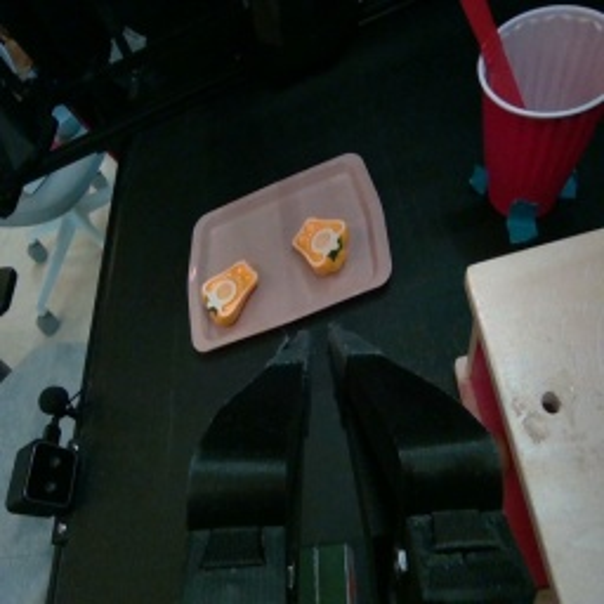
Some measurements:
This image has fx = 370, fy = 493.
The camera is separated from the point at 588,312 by 198 millimetres.
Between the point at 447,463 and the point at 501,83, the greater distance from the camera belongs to the point at 501,83.
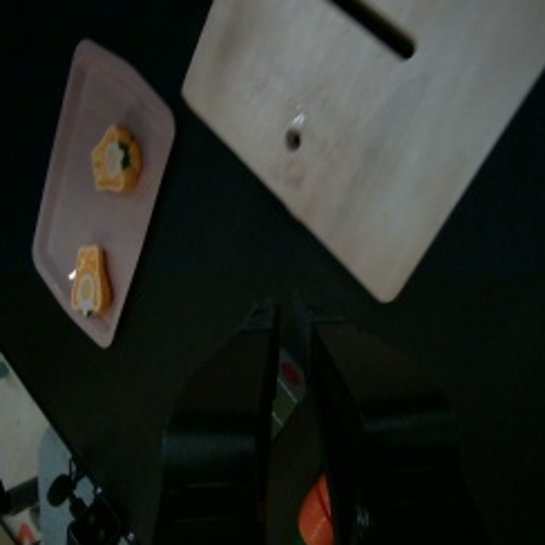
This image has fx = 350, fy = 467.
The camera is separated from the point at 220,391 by 81 millimetres.
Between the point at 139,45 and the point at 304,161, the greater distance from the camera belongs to the point at 139,45.
